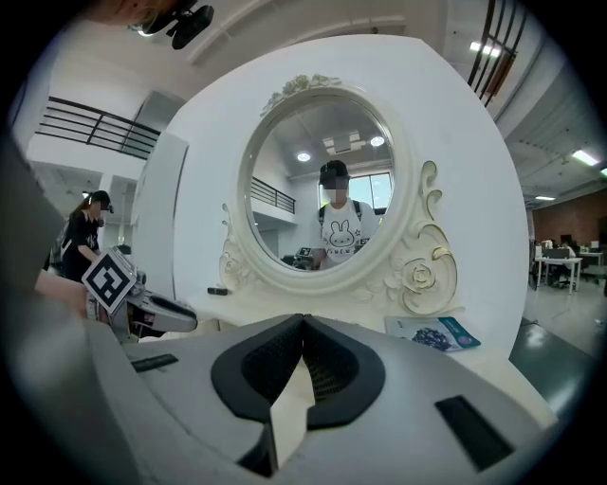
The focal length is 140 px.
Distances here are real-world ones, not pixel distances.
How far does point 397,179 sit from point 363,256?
168 mm

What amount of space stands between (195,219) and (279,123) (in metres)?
0.609

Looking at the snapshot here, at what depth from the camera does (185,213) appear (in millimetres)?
725

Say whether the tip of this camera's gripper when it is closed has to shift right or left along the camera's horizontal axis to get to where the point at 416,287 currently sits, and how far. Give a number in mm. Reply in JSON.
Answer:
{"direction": "right", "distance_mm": 211}

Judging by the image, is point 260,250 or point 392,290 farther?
point 260,250

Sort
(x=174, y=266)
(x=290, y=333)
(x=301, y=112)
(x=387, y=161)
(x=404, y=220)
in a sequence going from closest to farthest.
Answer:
(x=290, y=333) < (x=404, y=220) < (x=387, y=161) < (x=301, y=112) < (x=174, y=266)

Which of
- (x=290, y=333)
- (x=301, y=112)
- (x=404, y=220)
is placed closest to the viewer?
(x=290, y=333)

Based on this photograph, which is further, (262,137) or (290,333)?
(262,137)

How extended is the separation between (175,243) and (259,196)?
2.678 ft

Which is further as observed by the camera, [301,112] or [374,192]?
[301,112]

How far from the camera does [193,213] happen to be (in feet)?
2.168

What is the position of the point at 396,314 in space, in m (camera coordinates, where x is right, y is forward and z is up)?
(0.189, 0.240, -0.144)

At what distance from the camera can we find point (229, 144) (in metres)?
0.544

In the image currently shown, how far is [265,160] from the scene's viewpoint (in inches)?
18.02

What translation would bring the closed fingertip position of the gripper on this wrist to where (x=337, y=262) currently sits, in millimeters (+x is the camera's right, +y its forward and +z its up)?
(83, 204, 8)

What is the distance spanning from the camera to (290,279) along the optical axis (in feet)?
1.099

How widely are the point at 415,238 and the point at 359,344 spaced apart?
0.254 meters

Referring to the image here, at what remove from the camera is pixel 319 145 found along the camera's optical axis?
0.380 meters

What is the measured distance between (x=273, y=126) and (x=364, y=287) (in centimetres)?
59.5

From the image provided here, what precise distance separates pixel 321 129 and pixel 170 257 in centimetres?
118.1

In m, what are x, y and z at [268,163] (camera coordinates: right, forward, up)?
(-0.117, 0.451, 0.274)

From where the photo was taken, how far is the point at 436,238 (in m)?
0.210

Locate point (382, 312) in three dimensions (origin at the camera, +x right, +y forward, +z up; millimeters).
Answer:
(162, 253, -142)

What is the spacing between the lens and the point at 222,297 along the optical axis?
415 millimetres

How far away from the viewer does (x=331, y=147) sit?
362 millimetres

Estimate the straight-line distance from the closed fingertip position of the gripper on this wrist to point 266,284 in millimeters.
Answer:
297

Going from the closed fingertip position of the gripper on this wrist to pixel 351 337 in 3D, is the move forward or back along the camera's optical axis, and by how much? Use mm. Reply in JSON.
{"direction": "back", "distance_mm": 37}
